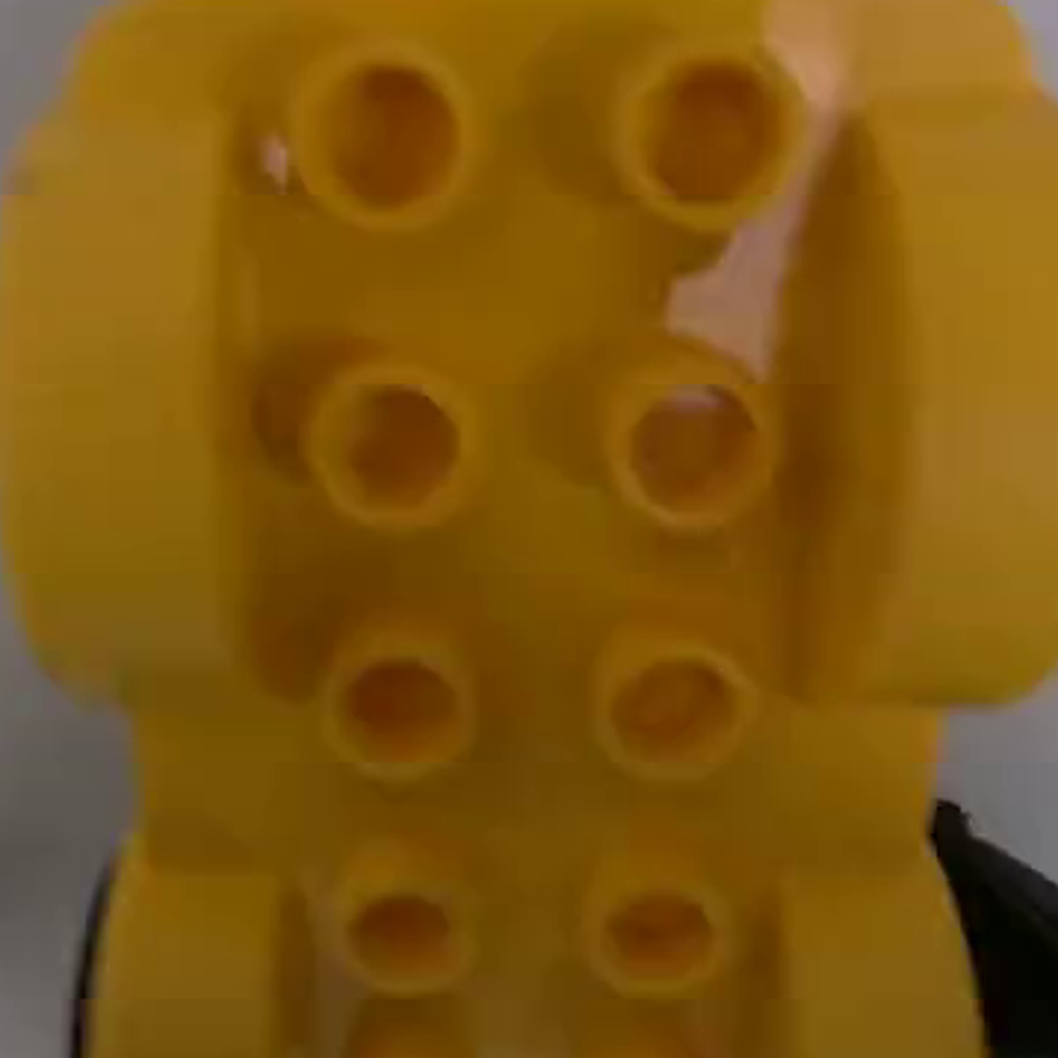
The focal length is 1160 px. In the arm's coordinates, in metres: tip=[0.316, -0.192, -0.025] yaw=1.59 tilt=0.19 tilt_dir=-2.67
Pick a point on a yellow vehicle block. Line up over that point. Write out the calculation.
Yellow vehicle block: pixel (530, 359)
Spot straight below the gripper: (424, 908)
Offset right in the image ≈ 0.008 m
Offset up in the image ≈ 0.049 m
Image right, in the arm's axes = (cos(yaw), sin(yaw)) = (cos(1.59), sin(1.59)) = (-0.019, 1.000)
Image up, in the arm's axes = (-sin(yaw), cos(yaw)) = (-1.000, -0.019)
Move = offset right × image right + offset up × image up = 0.008 × (-0.019, 1.000) + 0.049 × (-1.000, -0.019) = (-0.049, 0.007) m
New position = tip + move = (0.316, -0.192) + (-0.049, 0.007) = (0.267, -0.185) m
Distance to move = √((-0.049)² + 0.007²) = 0.049 m
Already lined up (within 0.02 m)? 0.049 ≥ 0.02, so no
